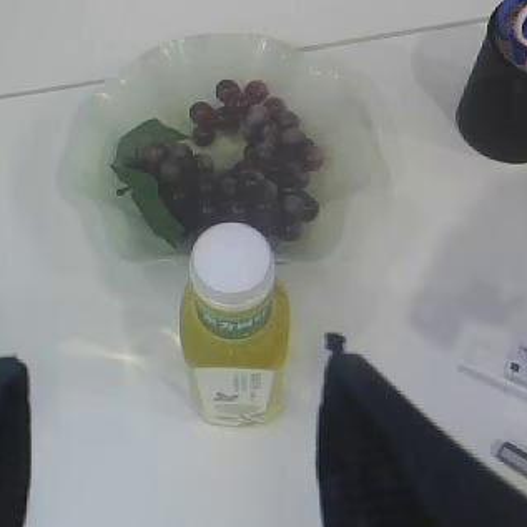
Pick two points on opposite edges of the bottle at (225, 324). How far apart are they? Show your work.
Actual span ≈ 5.7 cm
Endpoints: (182, 324), (288, 324)
Span in pixels = 288 − 182 = 106 px
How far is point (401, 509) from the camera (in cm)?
8.6
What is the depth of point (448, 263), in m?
0.595
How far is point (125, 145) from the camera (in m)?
0.607
